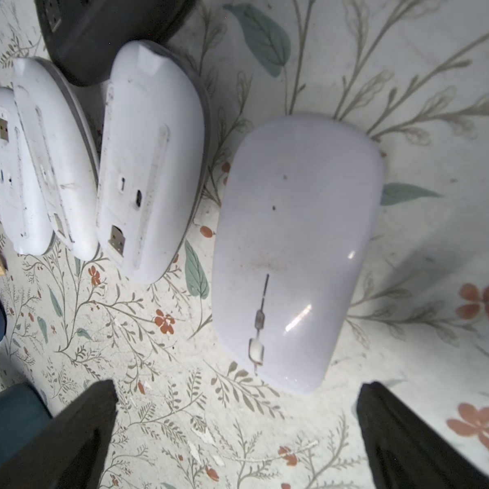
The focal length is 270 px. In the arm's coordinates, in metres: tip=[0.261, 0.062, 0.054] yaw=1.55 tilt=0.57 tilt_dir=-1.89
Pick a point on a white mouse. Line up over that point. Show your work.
White mouse: at (291, 237)
Going straight down, the gripper lands at: (271, 354)
Gap right in the image ≈ 0.006 m
Gap up in the image ≈ 0.049 m
Image right, in the arm's axes = (cos(yaw), sin(yaw)) = (cos(1.55), sin(1.55)) = (0.021, 1.000)
Image up, in the arm's axes = (-sin(yaw), cos(yaw)) = (-1.000, 0.021)
Move = gap right * image right + gap up * image up = 0.006 * (0.021, 1.000) + 0.049 * (-1.000, 0.021) = (-0.049, 0.007) m
Goal = tip + move = (0.261, 0.062) + (-0.049, 0.007) = (0.212, 0.069) m
Distance to move = sqrt((-0.049)^2 + 0.007^2) = 0.049 m
Lined up before the move (within 0.02 m)? 0.049 >= 0.02, so no
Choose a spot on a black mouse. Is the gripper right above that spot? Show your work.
Black mouse: at (98, 38)
Going straight down, the gripper lands at: (271, 354)
Gap right in the image ≈ -0.081 m
Gap up in the image ≈ 0.118 m
Image right, in the arm's axes = (cos(yaw), sin(yaw)) = (cos(1.55), sin(1.55)) = (0.021, 1.000)
Image up, in the arm's axes = (-sin(yaw), cos(yaw)) = (-1.000, 0.021)
Move = gap right * image right + gap up * image up = -0.081 * (0.021, 1.000) + 0.118 * (-1.000, 0.021) = (-0.120, -0.079) m
Goal = tip + move = (0.261, 0.062) + (-0.120, -0.079) = (0.141, -0.017) m
Distance to move = sqrt((-0.120)^2 + (-0.079)^2) = 0.144 m
Lined up (within 0.02 m)? 0.144 >= 0.02, so no
